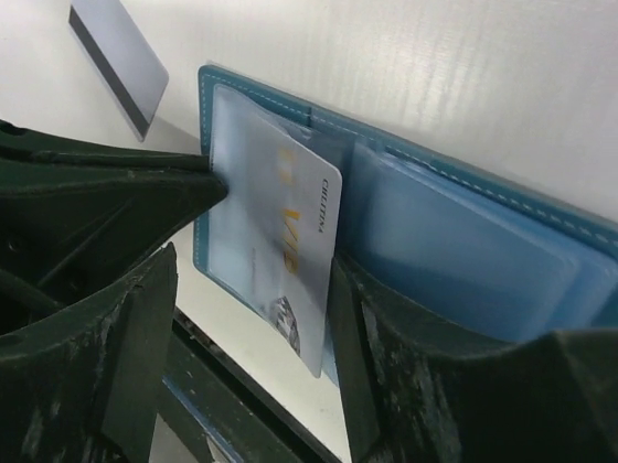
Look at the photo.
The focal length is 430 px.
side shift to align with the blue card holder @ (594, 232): Right 0.077 meters.
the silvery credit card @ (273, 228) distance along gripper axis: 0.013 meters.
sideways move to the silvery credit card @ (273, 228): Right 0.008 meters.
